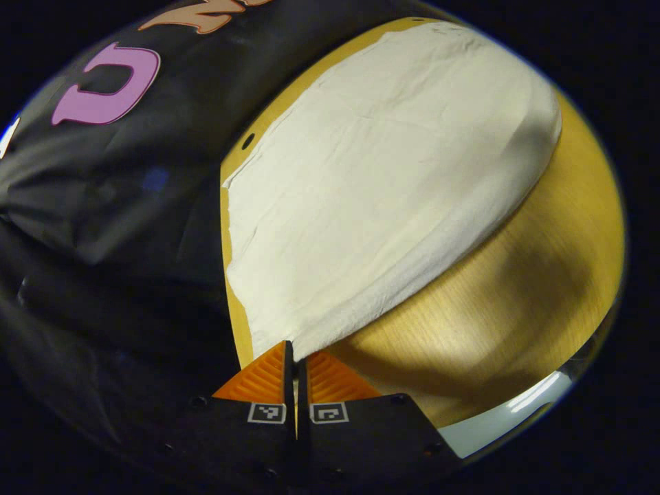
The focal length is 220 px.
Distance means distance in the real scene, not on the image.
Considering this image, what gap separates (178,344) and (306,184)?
0.55 metres

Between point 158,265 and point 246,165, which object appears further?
point 158,265

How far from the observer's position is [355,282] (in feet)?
0.49

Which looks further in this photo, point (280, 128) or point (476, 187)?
point (280, 128)

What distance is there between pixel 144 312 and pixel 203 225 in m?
0.37

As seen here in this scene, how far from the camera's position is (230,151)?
54.2 centimetres

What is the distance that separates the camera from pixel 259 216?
273 millimetres

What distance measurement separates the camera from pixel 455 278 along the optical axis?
115mm

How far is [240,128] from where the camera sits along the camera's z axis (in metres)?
0.50

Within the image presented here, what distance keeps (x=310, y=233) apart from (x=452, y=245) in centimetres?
12.4

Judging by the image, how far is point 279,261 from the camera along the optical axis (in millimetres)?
215

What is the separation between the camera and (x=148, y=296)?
493 millimetres

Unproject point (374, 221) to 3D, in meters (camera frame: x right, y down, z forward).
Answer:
(0.033, -0.022, 0.158)

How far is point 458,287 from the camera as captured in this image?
0.11m

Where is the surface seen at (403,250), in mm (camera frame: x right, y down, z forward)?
(47, 2, 133)

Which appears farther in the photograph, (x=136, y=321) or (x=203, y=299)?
(x=203, y=299)

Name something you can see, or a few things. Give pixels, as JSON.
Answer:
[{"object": "wooden table", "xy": [517, 302]}]

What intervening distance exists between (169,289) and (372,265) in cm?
72.0
